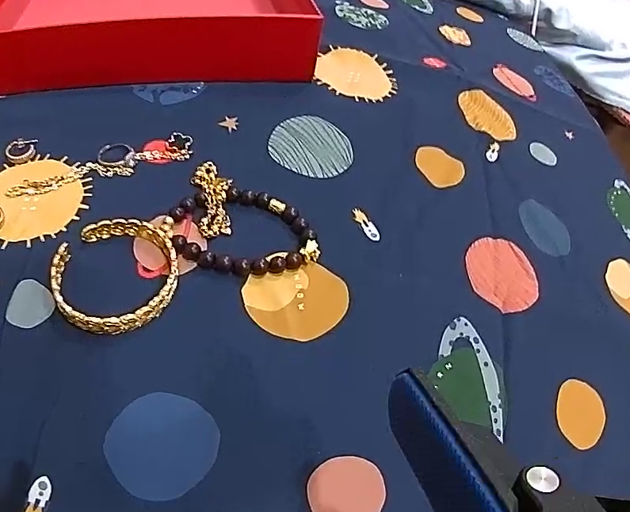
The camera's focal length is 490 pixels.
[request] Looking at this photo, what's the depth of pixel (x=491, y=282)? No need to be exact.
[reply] Approximately 24 cm.
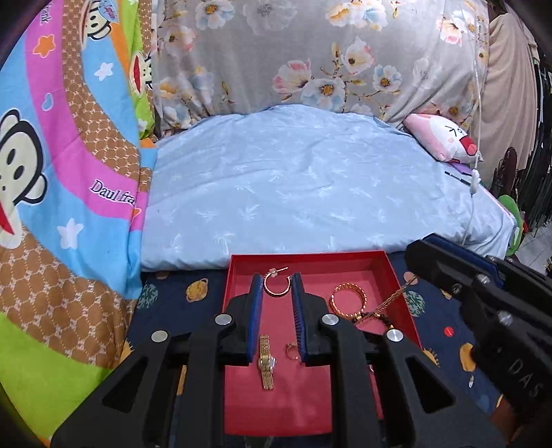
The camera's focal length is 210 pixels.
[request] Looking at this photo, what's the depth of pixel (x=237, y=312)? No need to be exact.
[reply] Approximately 9 cm.
